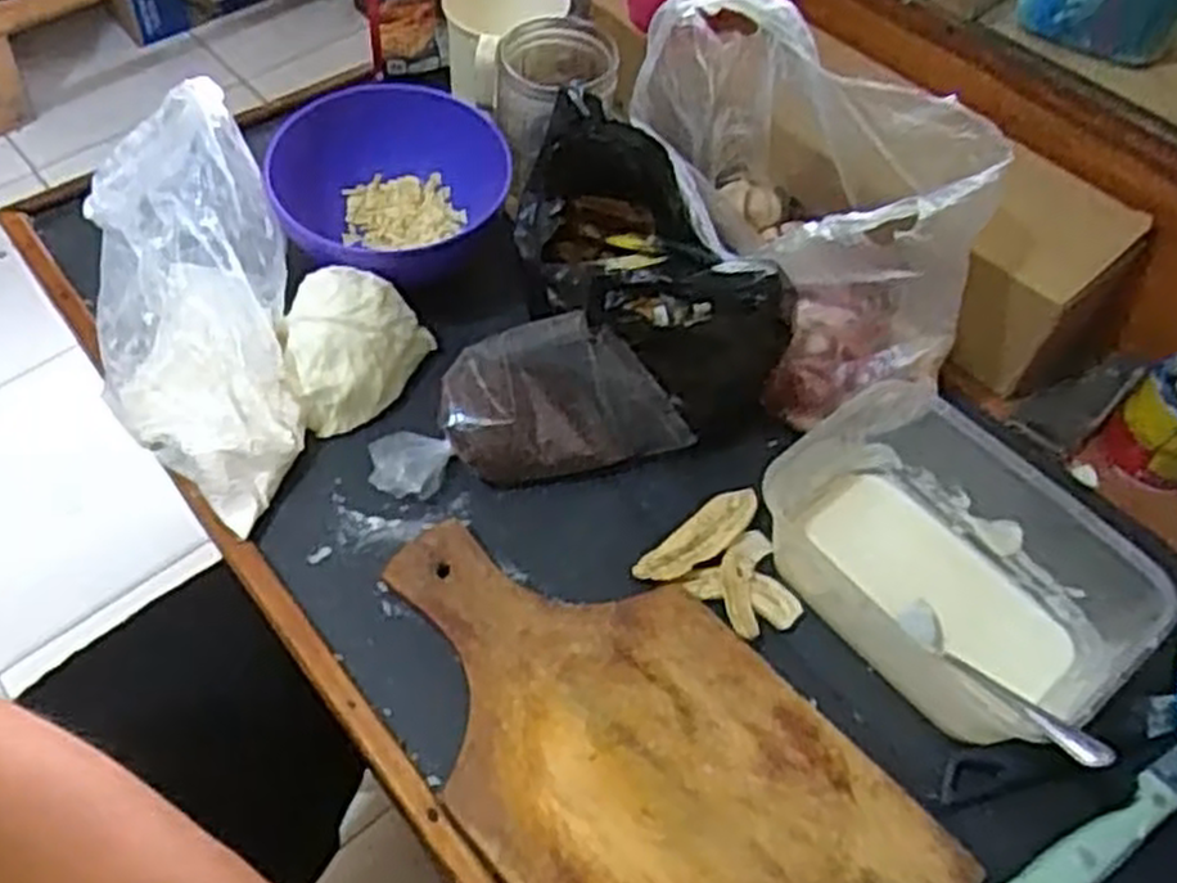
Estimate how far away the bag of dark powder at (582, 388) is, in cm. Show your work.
Edge pixels: (441, 427), (652, 375)
Actual span ≈ 12.2 cm
Span in the image = √((652 - 441)² + (427 - 375)²) = 217 px
Focal length ≈ 1020 px
Distance = focal length · actual span / span in the image = 1020 · 12.2 / 217 = 57.3 cm
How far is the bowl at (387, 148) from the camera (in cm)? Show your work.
Edge pixels: (265, 181), (511, 181)
Actual span ≈ 16.0 cm
Span in the image = 511 - 265 = 246 px
Distance = focal length · actual span / span in the image = 1020 · 16.0 / 246 = 66.3 cm
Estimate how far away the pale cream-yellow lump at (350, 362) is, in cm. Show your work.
Edge pixels: (344, 265), (344, 434)
Actual span ≈ 10.1 cm
Span in the image = 434 - 265 = 169 px
Distance = focal length · actual span / span in the image = 1020 · 10.1 / 169 = 61.0 cm
